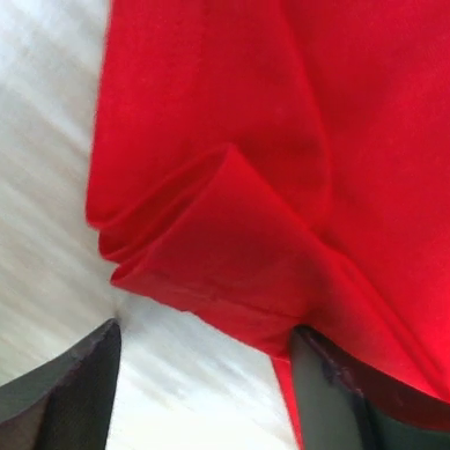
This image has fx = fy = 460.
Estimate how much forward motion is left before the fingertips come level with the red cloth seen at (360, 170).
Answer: 2.0 cm
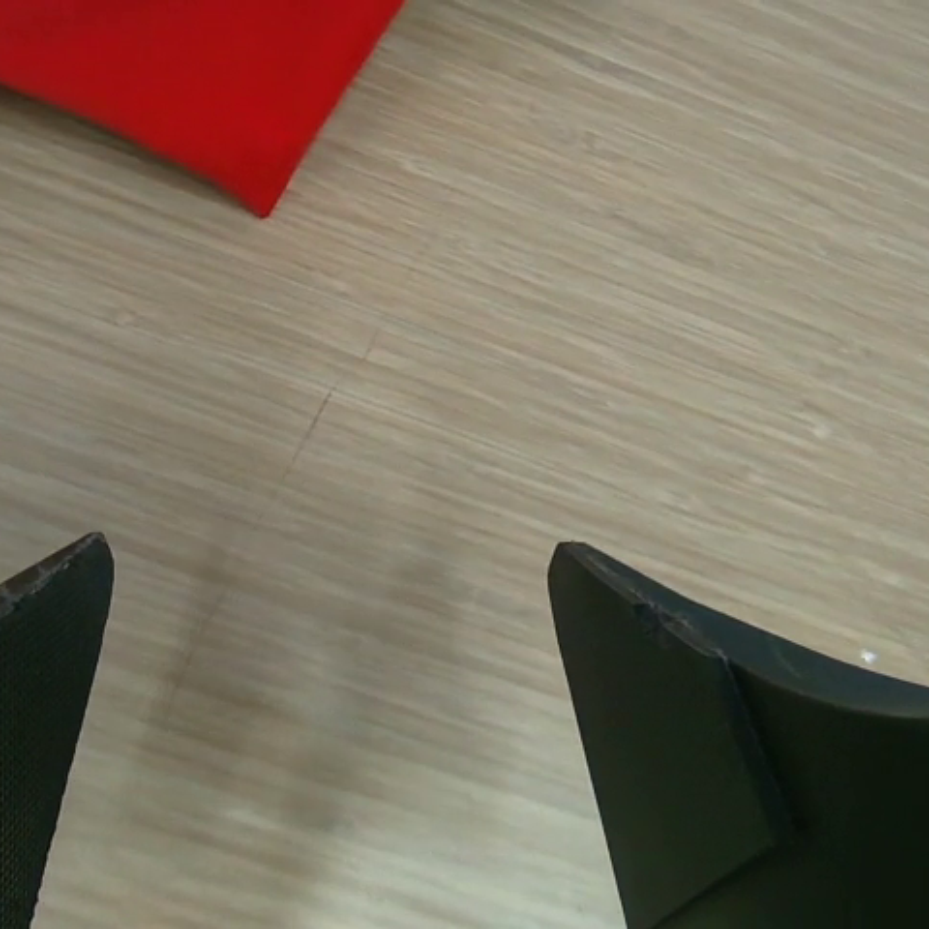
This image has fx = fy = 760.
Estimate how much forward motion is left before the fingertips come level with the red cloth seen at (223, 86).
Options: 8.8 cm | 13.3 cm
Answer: 13.3 cm
